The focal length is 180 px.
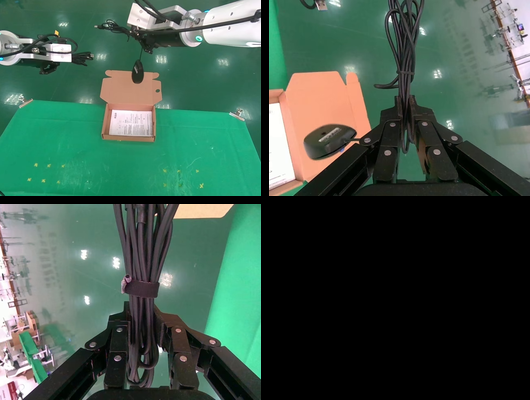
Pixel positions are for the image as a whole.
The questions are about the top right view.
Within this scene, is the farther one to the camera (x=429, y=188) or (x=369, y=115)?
(x=369, y=115)

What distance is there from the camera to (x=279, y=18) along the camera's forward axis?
21.00 inches

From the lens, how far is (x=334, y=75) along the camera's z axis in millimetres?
559

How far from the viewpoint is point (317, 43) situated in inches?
23.27

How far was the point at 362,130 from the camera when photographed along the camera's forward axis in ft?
1.89

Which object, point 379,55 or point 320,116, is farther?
point 379,55

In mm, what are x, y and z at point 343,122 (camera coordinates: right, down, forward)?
(-170, 75, 535)

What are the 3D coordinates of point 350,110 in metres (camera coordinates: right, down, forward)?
(-0.157, 0.040, 0.567)

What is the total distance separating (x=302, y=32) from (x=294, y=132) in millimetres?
333

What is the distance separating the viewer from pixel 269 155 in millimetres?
430

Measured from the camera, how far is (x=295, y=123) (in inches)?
17.23

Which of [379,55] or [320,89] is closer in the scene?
[320,89]

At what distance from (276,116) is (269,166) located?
124 mm

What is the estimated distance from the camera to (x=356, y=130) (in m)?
0.56

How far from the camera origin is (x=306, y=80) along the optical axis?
0.49 metres

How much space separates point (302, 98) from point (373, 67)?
1.087ft

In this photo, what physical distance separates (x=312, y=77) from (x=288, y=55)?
4.30 inches
